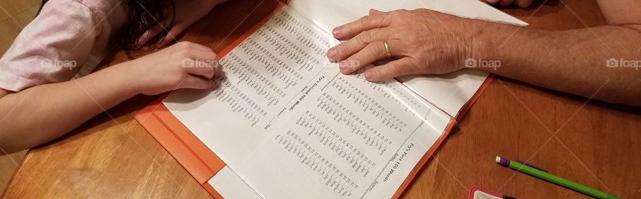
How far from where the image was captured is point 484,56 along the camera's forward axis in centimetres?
71

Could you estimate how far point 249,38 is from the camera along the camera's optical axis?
30.7 inches

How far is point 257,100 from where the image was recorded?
690 millimetres

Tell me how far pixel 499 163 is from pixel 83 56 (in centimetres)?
76

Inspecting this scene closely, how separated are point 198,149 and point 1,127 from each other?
32 centimetres

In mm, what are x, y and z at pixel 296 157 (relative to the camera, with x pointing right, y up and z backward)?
(-40, -96, -630)

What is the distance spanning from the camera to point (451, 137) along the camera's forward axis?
2.16ft

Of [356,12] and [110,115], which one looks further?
[356,12]

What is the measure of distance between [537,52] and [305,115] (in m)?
0.44

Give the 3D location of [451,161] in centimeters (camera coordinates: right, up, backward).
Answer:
(22, -10, -63)

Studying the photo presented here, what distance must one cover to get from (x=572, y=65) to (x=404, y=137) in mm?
336

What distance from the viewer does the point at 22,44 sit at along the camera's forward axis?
645 millimetres

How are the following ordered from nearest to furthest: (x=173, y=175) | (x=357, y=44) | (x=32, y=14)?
(x=173, y=175) → (x=357, y=44) → (x=32, y=14)

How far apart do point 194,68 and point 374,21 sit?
14.0 inches

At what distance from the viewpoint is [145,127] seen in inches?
26.1

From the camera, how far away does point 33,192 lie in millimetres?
602

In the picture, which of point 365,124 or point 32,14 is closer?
point 365,124

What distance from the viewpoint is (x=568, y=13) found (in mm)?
803

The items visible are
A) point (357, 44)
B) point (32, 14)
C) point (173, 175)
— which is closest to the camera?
point (173, 175)

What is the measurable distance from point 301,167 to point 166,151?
0.23 meters

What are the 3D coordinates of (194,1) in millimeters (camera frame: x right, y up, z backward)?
(-262, 203, -797)

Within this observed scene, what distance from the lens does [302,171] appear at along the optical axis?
619 mm

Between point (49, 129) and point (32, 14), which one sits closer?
point (49, 129)
